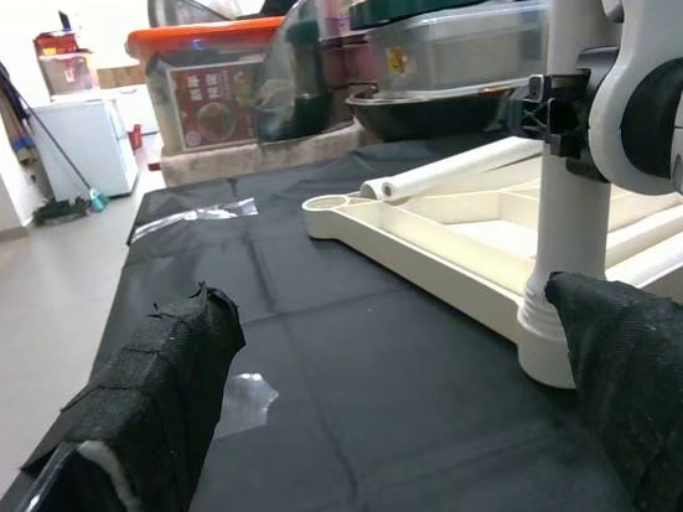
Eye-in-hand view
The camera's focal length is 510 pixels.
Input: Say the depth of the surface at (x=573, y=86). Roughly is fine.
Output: 0.20 m.
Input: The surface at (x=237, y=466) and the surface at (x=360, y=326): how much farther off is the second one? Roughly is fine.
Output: 0.12 m.
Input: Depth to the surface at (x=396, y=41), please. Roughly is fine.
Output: 1.01 m.
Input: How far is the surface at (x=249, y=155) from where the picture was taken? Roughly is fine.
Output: 1.21 m.
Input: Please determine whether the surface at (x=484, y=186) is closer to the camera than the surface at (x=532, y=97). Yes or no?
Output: No.
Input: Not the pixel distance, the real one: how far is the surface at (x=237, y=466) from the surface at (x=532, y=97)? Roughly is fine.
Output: 0.24 m.
